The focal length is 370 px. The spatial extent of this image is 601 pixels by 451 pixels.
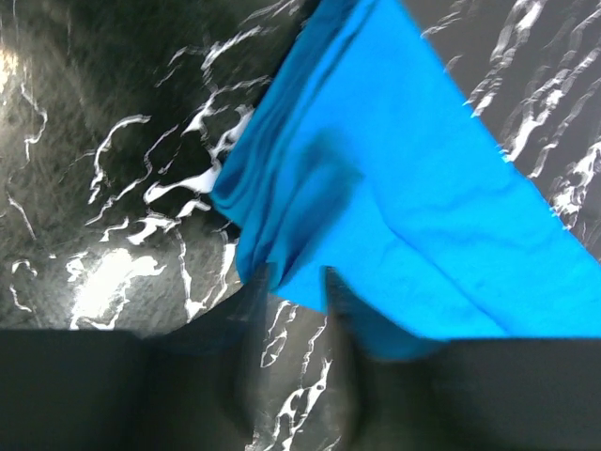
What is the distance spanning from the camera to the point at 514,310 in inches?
12.57

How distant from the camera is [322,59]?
155mm

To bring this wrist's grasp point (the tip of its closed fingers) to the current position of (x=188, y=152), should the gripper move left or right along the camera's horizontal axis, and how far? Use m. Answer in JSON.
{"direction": "left", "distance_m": 0.046}

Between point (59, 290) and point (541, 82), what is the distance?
301 mm

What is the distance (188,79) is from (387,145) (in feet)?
0.332

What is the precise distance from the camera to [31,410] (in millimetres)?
30

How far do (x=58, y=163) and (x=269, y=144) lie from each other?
0.081 meters

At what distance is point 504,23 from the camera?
20.8 cm

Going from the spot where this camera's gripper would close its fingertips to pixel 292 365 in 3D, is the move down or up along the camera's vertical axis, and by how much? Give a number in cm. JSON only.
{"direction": "down", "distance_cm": 6.6}

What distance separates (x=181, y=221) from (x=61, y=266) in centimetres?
5.1

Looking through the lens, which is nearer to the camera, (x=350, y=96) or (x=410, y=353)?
(x=410, y=353)

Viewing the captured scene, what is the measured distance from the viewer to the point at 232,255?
0.182 m

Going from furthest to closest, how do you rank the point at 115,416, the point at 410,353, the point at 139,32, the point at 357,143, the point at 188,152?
the point at 357,143, the point at 188,152, the point at 139,32, the point at 410,353, the point at 115,416

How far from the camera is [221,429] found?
8.2cm

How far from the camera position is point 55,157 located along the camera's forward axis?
0.438 feet

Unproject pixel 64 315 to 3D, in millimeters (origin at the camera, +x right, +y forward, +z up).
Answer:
(-102, 155, -37)

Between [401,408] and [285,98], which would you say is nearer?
[401,408]

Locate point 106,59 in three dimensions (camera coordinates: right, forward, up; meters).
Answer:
(-0.070, 0.130, 0.061)

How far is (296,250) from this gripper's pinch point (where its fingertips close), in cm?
2.1

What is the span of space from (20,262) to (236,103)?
0.348 ft

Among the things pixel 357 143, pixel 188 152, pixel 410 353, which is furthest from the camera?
pixel 357 143

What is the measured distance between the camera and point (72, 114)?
13.1cm

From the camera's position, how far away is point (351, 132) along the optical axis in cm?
17.4

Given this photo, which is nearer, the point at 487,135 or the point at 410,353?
the point at 410,353

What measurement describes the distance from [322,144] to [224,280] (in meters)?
0.083

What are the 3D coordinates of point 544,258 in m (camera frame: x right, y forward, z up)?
(0.207, 0.309, -0.025)

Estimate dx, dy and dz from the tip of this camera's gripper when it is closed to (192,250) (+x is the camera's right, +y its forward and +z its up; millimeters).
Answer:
(-49, 22, 9)
